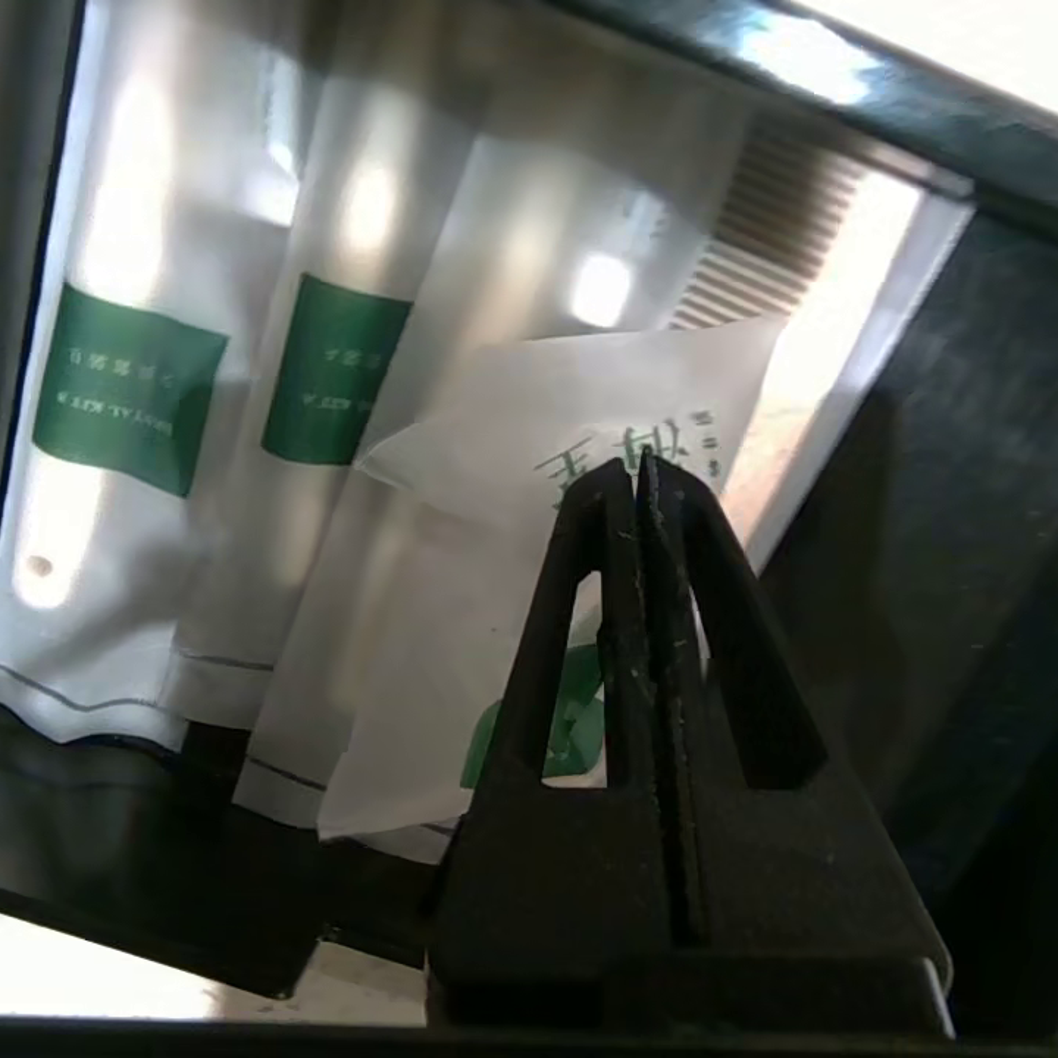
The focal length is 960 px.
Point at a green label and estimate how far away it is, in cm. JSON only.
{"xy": [127, 387], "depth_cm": 15.2}
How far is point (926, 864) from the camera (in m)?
0.192
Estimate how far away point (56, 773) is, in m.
0.177
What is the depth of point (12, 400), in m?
0.157
